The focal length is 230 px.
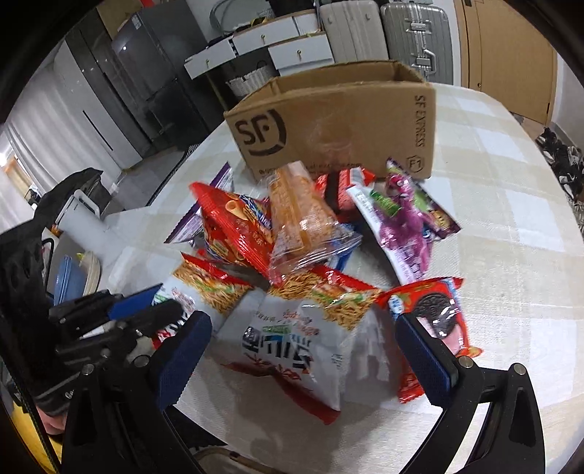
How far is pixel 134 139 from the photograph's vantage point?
1.816 metres

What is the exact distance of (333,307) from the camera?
0.128 meters

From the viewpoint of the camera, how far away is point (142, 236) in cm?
31.6

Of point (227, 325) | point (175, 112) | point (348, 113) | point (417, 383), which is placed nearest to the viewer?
point (417, 383)

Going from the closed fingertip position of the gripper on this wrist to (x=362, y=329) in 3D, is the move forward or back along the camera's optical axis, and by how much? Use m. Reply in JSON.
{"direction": "forward", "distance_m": 0.024}

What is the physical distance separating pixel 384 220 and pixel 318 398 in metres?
0.124

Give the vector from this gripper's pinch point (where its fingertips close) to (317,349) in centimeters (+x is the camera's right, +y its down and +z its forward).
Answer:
(0.7, 1.8, -1.1)

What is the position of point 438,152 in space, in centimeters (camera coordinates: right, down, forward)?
(17.3, -12.9, 22.6)

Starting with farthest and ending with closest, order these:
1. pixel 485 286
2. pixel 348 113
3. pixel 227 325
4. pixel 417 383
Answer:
1. pixel 227 325
2. pixel 348 113
3. pixel 485 286
4. pixel 417 383

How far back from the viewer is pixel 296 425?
127mm

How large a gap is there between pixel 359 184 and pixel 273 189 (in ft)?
0.259

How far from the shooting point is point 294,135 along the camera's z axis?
0.196m

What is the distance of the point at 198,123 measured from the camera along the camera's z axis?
1450mm

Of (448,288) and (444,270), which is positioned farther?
(444,270)

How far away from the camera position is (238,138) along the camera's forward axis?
21.0 cm

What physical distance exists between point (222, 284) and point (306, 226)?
8.8 centimetres

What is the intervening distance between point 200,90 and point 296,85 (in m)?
1.565

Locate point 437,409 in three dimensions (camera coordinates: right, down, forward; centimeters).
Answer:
(9.3, 10.8, 10.5)

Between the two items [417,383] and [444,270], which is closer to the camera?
[417,383]

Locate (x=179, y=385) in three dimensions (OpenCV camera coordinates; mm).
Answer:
(-48, 51, 66)

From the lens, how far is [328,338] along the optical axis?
0.123m

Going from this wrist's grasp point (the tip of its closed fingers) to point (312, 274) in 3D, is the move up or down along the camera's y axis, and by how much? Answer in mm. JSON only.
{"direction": "up", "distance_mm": 22}

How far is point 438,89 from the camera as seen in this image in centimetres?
33.4

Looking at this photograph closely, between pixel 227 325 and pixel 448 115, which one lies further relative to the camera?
pixel 448 115

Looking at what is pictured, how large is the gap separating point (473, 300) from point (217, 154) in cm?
45.1

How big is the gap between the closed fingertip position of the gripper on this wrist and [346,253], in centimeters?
6.4

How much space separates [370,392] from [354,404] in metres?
0.014
